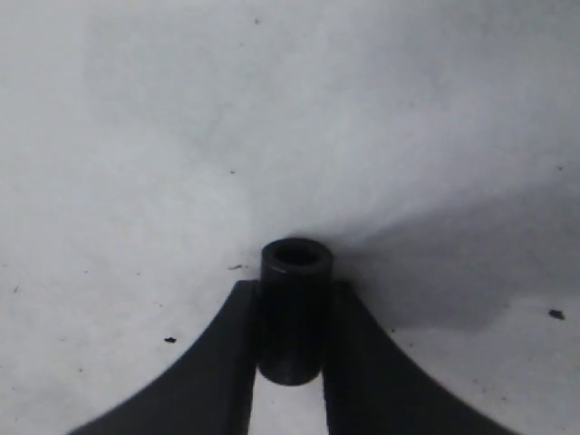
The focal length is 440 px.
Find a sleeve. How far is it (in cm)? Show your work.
Location: (294, 321)
Edges: (290, 385), (298, 238)
Size in the image = sqrt((298 - 290)^2 + (385 - 238)^2) = 147 px
Real size ≈ 3.6 cm
Depth = focal length * real size / size in the image = 440 * 3.6 / 147 = 10.8 cm
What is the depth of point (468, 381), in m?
0.112
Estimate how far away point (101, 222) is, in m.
0.131
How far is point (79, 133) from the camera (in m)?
0.123
